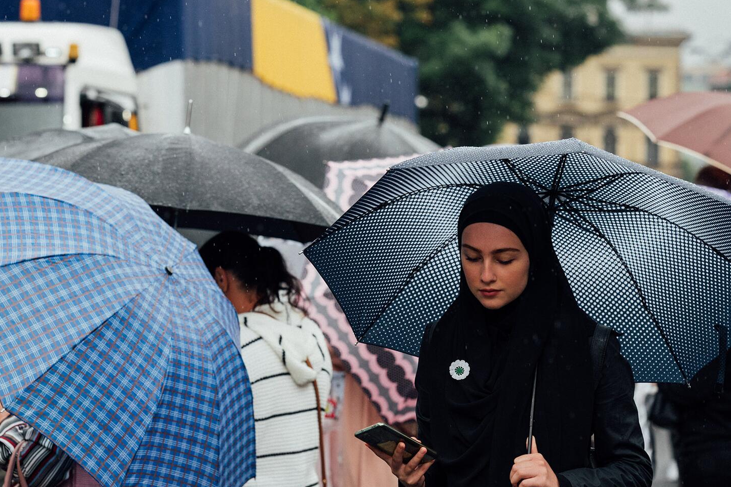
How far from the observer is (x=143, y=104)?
41.0 ft

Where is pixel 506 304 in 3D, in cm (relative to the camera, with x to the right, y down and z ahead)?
(37, 16, 343)

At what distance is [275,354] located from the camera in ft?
15.7

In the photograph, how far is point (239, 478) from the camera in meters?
3.94

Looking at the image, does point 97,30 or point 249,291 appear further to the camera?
point 97,30

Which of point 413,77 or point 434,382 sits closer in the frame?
point 434,382

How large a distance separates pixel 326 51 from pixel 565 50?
17.2 metres

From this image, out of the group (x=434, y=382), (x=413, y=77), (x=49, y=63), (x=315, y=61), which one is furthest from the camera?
(x=413, y=77)

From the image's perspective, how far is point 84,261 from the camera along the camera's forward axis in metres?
3.66

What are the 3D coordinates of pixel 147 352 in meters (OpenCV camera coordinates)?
(-0.60, 0.30, 3.65)

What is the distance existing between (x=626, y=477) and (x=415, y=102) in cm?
1922

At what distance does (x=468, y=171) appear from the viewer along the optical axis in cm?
381

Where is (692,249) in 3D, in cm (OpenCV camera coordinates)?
(96, 2, 383)

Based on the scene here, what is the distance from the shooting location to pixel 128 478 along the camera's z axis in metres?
3.58

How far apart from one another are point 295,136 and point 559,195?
3.14 metres

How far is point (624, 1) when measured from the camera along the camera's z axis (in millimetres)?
34543

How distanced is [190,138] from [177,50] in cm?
768

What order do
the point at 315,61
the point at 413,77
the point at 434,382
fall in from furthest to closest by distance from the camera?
1. the point at 413,77
2. the point at 315,61
3. the point at 434,382

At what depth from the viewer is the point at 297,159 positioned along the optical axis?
6.63 m

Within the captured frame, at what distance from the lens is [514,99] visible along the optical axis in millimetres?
32116

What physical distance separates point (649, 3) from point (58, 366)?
34.1m

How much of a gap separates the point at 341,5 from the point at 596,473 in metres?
26.2
